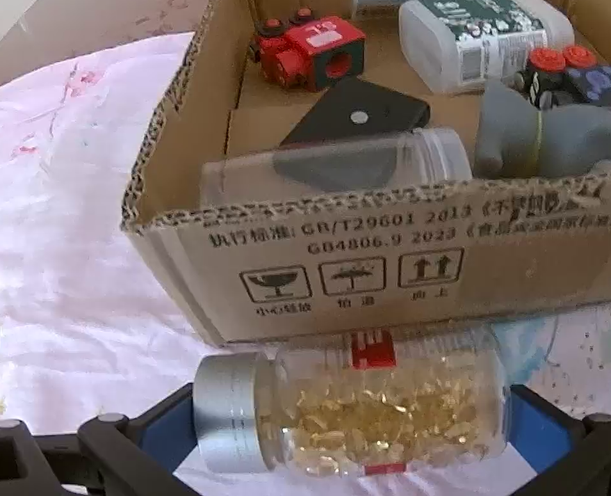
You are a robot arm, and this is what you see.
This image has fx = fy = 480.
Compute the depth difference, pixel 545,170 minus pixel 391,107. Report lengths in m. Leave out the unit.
-0.054
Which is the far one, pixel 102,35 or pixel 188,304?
pixel 102,35
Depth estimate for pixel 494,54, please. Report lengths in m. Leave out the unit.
0.216
